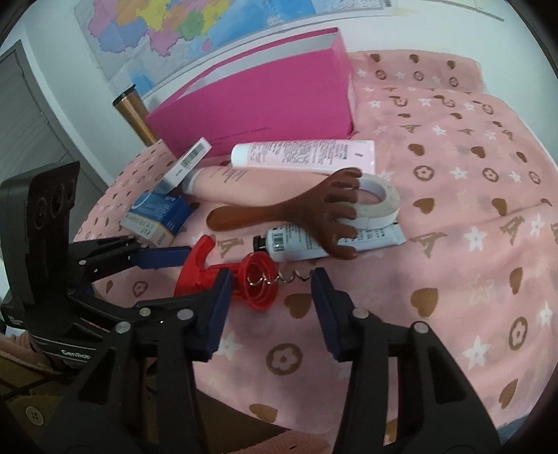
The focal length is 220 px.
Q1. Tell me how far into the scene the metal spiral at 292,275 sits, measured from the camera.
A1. I'd say 13.8 cm.

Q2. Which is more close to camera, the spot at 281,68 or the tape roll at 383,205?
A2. That's the tape roll at 383,205.

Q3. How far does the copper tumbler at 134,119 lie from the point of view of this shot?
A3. 47.6 cm or so.

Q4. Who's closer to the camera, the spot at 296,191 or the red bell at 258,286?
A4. Going with the red bell at 258,286.

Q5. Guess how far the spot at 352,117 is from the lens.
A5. It's about 19.7 cm away.

